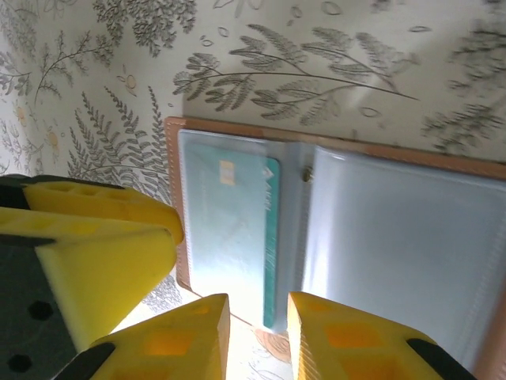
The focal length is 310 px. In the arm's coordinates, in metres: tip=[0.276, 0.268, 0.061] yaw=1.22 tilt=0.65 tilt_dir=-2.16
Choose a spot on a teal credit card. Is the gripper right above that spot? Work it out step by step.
Teal credit card: at (231, 186)
Where the gripper would land: (316, 255)
Error right in the image ≈ -0.039 m
Error up in the image ≈ 0.023 m
Image right, in the arm's axes = (cos(yaw), sin(yaw)) = (cos(1.22), sin(1.22)) = (0.344, 0.939)
Image up, in the arm's axes = (-sin(yaw), cos(yaw)) = (-0.939, 0.344)
Move = error right · image right + error up · image up = -0.039 · (0.344, 0.939) + 0.023 · (-0.939, 0.344) = (-0.035, -0.029) m
New position = tip + move = (0.276, 0.268) + (-0.035, -0.029) = (0.241, 0.239) m
Distance to move = √((-0.035)² + (-0.029)²) = 0.045 m
Lined up (within 0.02 m)? 0.045 ≥ 0.02, so no
